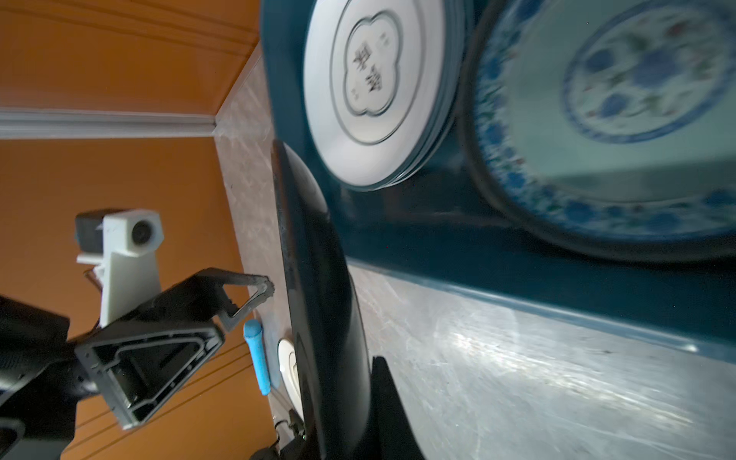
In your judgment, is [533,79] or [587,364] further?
[587,364]

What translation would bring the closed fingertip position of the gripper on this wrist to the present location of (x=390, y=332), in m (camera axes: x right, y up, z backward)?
(0.038, -0.073, -0.216)

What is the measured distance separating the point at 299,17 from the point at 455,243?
10.03 inches

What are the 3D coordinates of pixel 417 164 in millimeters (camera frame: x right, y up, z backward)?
(45, 42, -198)

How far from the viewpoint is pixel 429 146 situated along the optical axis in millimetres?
184

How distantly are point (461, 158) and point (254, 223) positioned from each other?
52.7 centimetres

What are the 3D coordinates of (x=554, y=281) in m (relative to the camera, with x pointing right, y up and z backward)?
(0.095, -0.027, -0.125)

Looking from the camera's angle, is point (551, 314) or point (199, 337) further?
point (199, 337)

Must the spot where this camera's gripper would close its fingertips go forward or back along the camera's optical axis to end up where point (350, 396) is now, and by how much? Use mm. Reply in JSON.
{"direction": "back", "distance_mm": 38}

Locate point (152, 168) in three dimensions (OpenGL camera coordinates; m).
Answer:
(-0.536, 0.131, -0.670)

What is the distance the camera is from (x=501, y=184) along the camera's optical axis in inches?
6.25

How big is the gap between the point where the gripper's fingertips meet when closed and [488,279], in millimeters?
88

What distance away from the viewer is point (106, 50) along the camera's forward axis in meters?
0.412

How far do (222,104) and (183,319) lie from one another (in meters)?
0.556

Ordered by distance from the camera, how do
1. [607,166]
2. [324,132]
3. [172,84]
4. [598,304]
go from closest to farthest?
[598,304], [607,166], [324,132], [172,84]

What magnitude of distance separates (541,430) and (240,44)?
24.81 inches

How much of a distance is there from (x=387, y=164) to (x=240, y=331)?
0.793m

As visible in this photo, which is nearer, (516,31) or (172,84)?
(516,31)

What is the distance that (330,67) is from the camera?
10.14 inches

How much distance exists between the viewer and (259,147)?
50.0 centimetres

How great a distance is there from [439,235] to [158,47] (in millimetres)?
540

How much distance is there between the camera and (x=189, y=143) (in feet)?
2.360

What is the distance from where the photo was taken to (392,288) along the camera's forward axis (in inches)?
11.58

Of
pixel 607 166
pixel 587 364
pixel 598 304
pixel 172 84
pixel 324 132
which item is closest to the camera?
pixel 598 304

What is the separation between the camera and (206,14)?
1.266 ft

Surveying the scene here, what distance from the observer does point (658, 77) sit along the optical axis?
0.364ft

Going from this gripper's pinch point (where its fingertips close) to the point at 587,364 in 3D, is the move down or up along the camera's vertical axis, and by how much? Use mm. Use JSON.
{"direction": "down", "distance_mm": 36}
